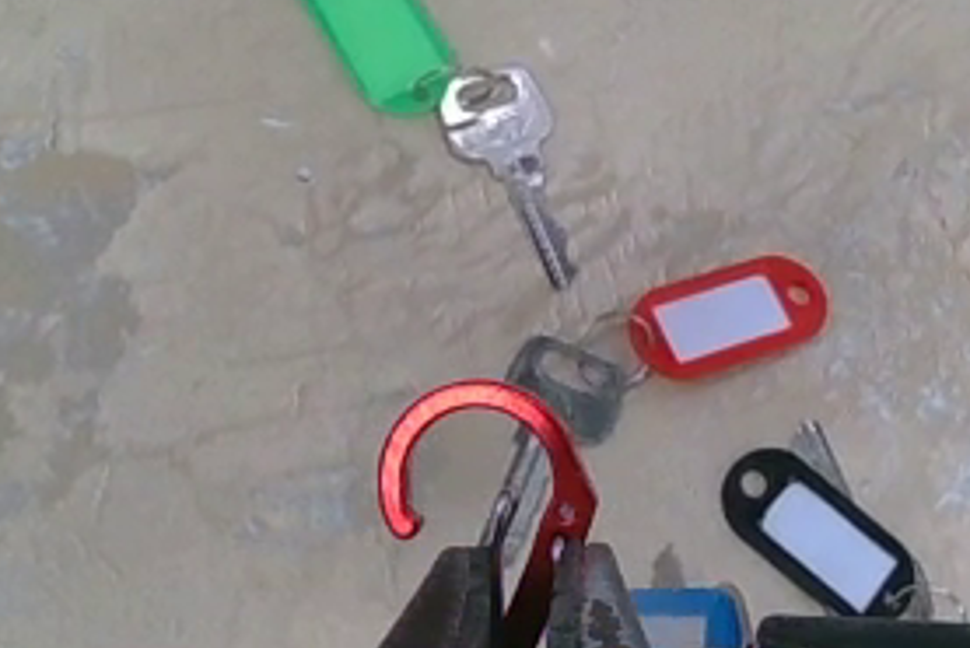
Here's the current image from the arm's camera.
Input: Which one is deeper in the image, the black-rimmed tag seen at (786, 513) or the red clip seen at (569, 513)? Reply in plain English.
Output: Checking the red clip seen at (569, 513) against the black-rimmed tag seen at (786, 513), the farther from the camera turns out to be the black-rimmed tag.
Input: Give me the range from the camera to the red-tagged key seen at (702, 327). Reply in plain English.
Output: The distance between the camera and the red-tagged key seen at (702, 327) comes out to 29.9 cm.
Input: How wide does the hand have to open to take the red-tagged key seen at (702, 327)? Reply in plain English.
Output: The red-tagged key seen at (702, 327) has a width of 2.0 cm.
